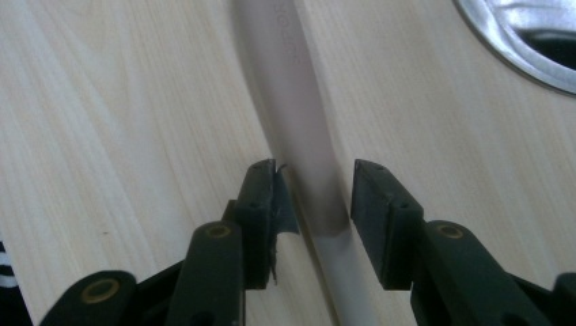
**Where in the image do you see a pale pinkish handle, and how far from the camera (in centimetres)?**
(x=299, y=102), 12 cm

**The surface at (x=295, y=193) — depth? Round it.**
roughly 10 cm

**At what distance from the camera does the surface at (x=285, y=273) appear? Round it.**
roughly 12 cm

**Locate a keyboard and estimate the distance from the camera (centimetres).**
keyboard not visible

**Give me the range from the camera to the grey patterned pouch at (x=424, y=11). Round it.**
can't see any grey patterned pouch

